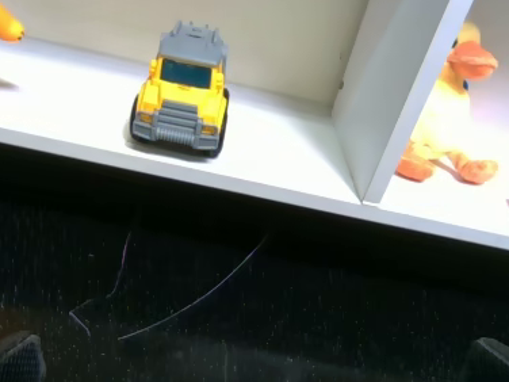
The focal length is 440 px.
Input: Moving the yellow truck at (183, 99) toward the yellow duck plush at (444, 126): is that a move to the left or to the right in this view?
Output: Right
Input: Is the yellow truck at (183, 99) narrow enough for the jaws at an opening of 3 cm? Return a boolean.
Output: False
